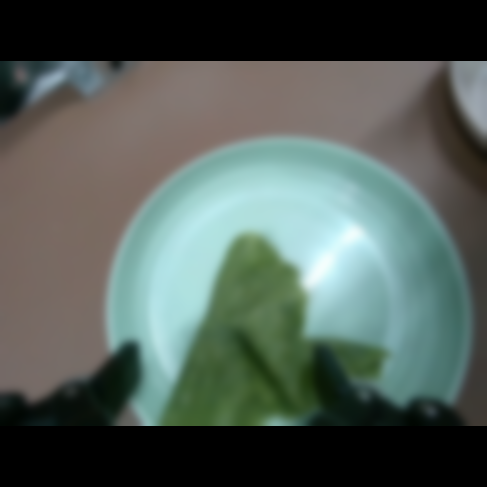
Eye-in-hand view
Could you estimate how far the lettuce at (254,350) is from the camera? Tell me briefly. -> Estimated at 0.162 m.
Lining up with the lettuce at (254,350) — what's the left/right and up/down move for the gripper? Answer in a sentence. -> Shift 0.015 m right and 0.005 m up.
